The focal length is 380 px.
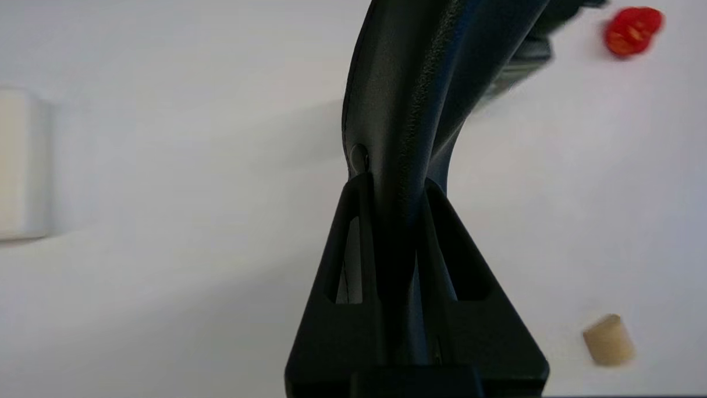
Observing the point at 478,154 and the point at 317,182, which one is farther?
the point at 478,154

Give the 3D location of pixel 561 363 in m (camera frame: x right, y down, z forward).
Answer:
(0.169, 0.134, 0.297)

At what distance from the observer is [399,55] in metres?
0.084

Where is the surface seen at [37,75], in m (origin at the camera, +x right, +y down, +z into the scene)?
(-0.203, -0.079, 0.247)

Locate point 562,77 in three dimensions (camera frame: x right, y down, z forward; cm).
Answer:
(19.6, -11.4, 34.4)

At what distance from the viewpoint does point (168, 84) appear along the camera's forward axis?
0.867ft

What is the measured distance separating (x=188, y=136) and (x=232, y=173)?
3.9cm

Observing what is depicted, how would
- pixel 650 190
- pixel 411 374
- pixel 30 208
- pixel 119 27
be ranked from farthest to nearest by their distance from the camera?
pixel 650 190
pixel 119 27
pixel 30 208
pixel 411 374

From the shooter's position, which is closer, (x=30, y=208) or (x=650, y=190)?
(x=30, y=208)

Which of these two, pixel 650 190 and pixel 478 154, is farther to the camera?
pixel 650 190

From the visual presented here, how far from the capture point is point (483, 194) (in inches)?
12.03

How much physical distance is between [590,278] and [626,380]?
0.090m

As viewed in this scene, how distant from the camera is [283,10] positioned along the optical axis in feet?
0.961

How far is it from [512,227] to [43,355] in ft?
1.089

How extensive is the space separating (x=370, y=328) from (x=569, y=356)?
1.010 ft

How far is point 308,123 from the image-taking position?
0.928 feet

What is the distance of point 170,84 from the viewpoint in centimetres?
26.5

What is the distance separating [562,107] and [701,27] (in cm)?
22.4

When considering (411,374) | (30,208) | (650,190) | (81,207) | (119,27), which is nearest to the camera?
(411,374)

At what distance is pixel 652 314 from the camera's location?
325mm

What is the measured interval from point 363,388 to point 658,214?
41.0 cm

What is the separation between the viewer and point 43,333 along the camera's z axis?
0.225 metres

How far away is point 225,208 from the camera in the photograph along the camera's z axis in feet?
0.851
